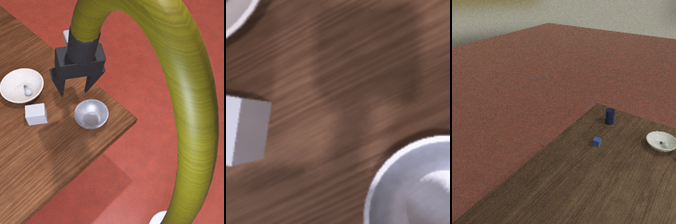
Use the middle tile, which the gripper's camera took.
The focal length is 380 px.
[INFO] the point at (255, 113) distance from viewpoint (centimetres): 24.4
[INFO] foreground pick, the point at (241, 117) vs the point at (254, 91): point at (241, 117)
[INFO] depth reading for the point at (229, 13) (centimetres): 26.8
